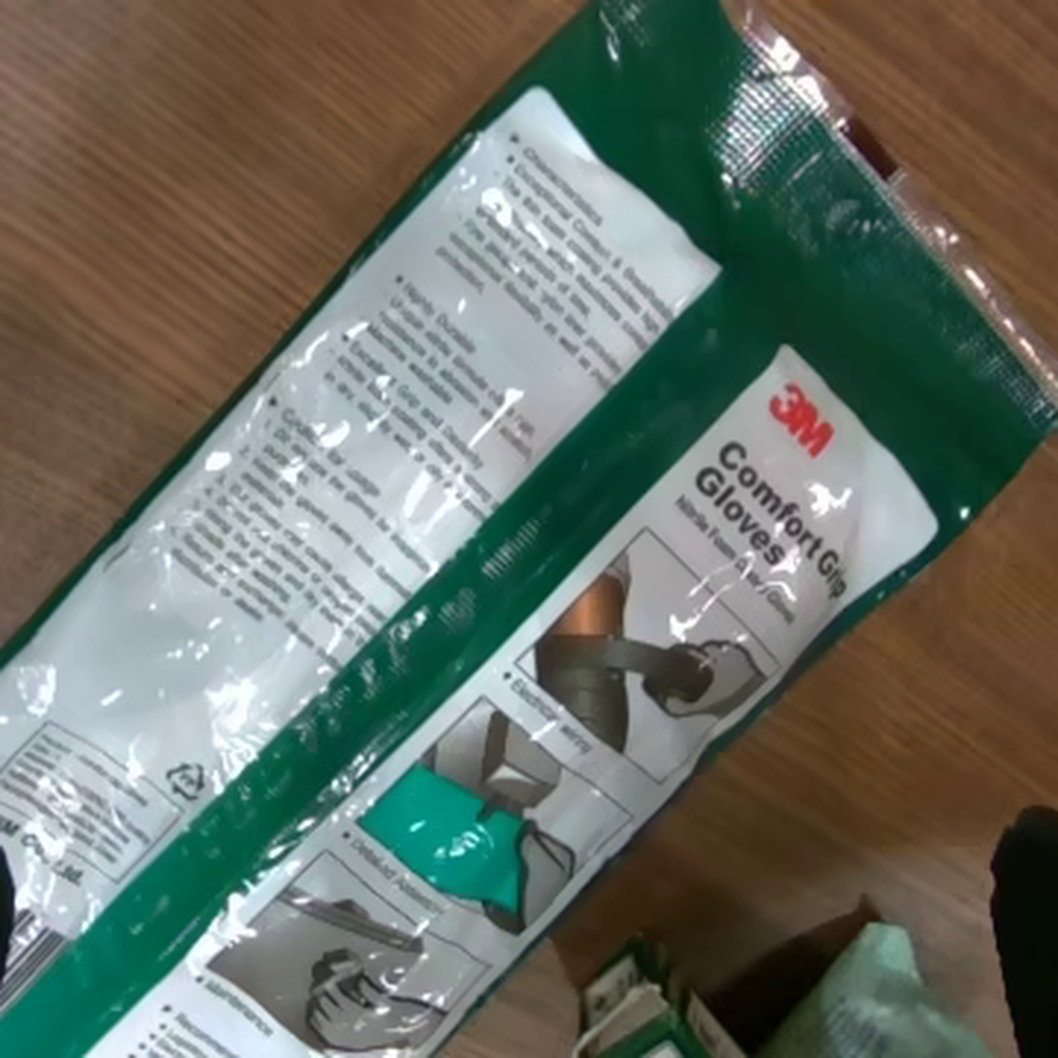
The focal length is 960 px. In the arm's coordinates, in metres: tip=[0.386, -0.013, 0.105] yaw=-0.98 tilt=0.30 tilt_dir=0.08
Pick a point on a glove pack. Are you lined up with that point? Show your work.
Glove pack: pixel (448, 648)
Going straight down, the gripper lands at: (432, 600)
Error right in the image ≈ 0.003 m
Error up in the image ≈ -0.009 m
Image right, in the arm's axes = (cos(yaw), sin(yaw)) = (cos(-0.98), sin(-0.98)) = (0.557, -0.830)
Image up, in the arm's axes = (-sin(yaw), cos(yaw)) = (0.830, 0.557)
Move = error right × image right + error up × image up = 0.003 × (0.557, -0.830) + (-0.009) × (0.830, 0.557) = (-0.006, -0.008) m
New position = tip + move = (0.386, -0.013) + (-0.006, -0.008) = (0.380, -0.021) m
Distance to move = √((-0.006)² + (-0.008)²) = 0.010 m
Lined up (within 0.02 m)? 0.010 < 0.02, so yes
